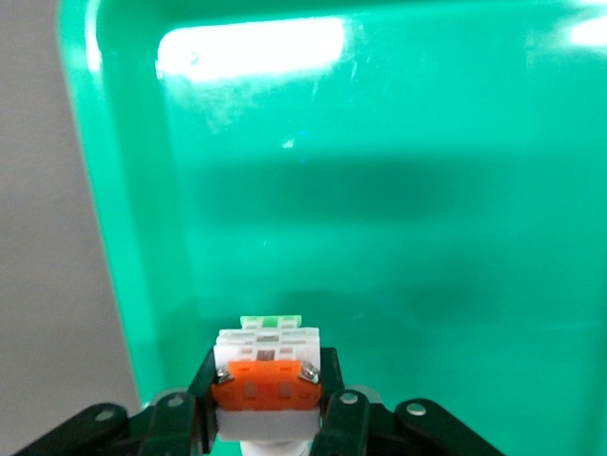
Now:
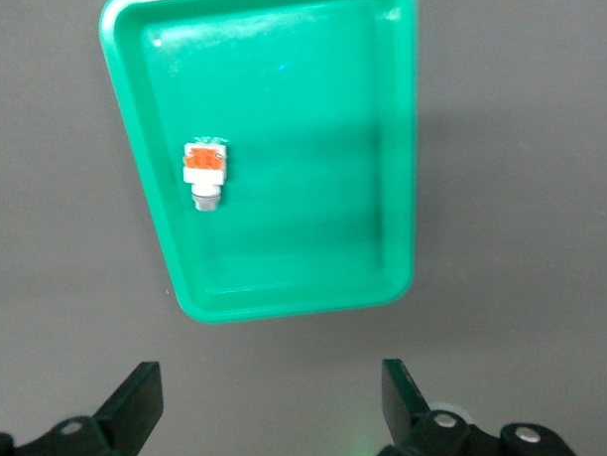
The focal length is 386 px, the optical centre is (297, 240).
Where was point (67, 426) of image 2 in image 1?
on the gripper
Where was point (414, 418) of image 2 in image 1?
on the gripper
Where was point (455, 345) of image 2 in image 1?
out of view
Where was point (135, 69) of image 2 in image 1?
[140, 113]
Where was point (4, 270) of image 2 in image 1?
out of view
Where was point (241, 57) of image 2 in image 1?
[365, 102]
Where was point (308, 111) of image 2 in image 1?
[488, 219]
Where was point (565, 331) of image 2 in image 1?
out of view
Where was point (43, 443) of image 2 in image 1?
on the gripper
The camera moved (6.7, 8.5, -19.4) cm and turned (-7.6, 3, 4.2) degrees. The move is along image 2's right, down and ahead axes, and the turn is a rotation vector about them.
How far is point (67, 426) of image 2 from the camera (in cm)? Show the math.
Match in image 1: it moves with the camera, so can't triangulate
Estimated depth ≈ 10.4 cm
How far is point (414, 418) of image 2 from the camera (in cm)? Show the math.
Match in image 1: it moves with the camera, so can't triangulate
Estimated depth ≈ 11.3 cm
